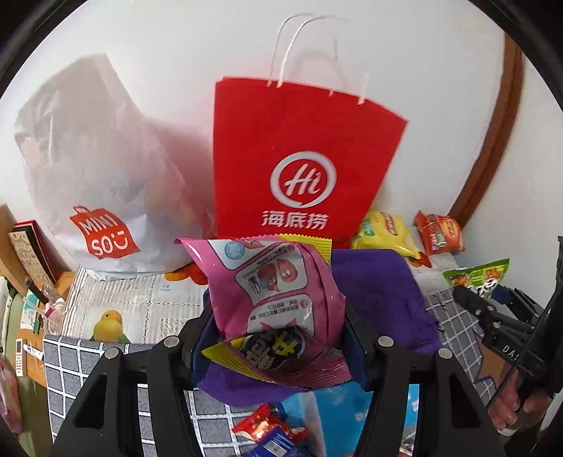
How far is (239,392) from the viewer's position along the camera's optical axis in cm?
18.5

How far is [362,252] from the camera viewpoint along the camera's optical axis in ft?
1.21

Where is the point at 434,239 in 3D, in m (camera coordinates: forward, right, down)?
(0.443, 0.394, -0.012)

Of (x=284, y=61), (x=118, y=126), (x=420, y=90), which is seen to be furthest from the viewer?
(x=420, y=90)

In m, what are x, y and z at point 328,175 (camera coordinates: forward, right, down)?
(0.262, 0.065, -0.088)

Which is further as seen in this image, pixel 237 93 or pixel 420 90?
pixel 420 90

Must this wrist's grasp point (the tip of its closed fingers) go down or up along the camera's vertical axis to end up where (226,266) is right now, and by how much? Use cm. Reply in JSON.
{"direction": "up", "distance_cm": 2.6}

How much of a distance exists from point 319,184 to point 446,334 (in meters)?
0.36

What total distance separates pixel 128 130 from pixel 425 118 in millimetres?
516

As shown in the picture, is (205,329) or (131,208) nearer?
(205,329)

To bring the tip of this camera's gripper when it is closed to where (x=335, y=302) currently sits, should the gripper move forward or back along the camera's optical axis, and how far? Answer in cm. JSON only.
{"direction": "back", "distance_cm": 4.6}

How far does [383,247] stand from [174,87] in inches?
18.17

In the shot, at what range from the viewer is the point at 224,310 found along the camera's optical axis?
81 mm

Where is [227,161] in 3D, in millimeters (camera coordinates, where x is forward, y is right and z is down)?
(233, -58, -96)

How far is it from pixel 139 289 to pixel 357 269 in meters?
0.37

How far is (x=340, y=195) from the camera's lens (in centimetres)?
28.6

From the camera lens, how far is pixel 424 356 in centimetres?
6.3

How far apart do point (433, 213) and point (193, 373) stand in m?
0.70

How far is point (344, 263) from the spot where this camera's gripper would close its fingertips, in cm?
26.0

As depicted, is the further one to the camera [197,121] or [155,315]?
[197,121]

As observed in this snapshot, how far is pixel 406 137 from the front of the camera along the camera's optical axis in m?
0.35

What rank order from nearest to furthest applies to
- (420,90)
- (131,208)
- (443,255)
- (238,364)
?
(238,364)
(131,208)
(420,90)
(443,255)

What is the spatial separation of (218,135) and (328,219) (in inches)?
7.70

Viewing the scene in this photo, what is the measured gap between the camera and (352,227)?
0.33 meters

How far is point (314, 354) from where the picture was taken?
0.08m

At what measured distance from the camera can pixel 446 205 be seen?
0.52m

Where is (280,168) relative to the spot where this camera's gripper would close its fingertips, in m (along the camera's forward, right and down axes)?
(0.118, 0.003, -0.126)
